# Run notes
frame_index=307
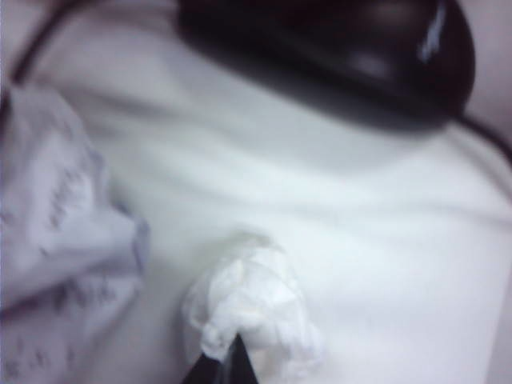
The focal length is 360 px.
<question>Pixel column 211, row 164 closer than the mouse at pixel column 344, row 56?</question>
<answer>no</answer>
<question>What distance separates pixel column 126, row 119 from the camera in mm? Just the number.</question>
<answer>126</answer>
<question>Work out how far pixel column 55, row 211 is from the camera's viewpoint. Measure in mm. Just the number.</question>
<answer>89</answer>
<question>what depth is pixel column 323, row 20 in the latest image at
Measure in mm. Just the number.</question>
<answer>107</answer>
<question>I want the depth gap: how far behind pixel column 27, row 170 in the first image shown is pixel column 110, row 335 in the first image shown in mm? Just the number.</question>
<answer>26</answer>
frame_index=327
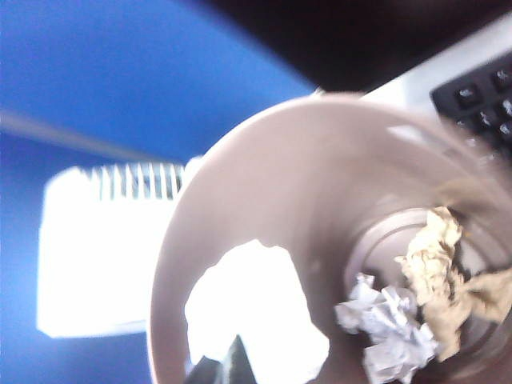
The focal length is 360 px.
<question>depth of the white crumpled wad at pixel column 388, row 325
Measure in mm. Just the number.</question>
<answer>335</answer>
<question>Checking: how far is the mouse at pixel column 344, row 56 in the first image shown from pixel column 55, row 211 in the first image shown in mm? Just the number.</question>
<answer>88</answer>
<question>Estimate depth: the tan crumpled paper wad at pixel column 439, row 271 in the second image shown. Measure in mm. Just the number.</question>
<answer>326</answer>
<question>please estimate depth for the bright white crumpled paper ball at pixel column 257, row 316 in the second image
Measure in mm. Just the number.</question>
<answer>105</answer>
